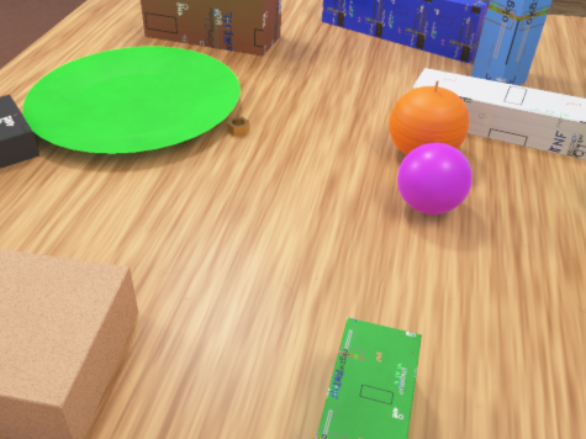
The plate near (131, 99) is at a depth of 637 mm.
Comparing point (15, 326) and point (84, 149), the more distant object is point (84, 149).
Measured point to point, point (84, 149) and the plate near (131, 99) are 118 mm apart.
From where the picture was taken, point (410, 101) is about 538 mm away.
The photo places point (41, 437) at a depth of 330 mm.
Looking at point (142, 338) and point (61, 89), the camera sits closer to point (142, 338).
